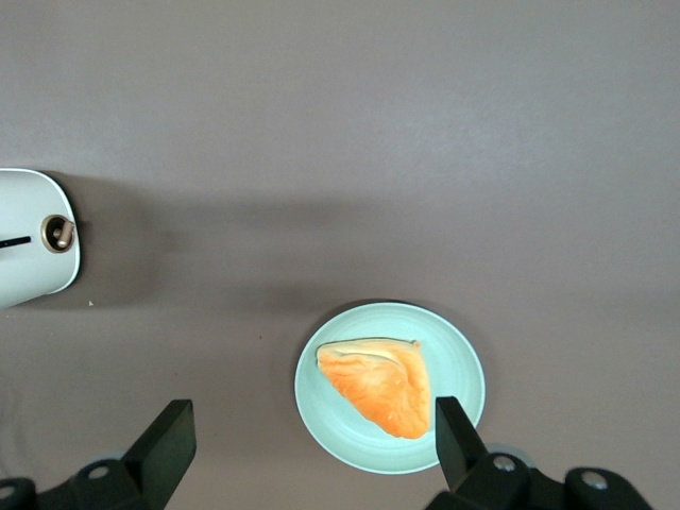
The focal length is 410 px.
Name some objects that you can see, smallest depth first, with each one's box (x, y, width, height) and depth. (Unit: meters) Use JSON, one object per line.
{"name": "bread pastry", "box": [317, 338, 113, 101], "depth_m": 0.408}
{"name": "light blue plate", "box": [294, 302, 192, 172], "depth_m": 0.435}

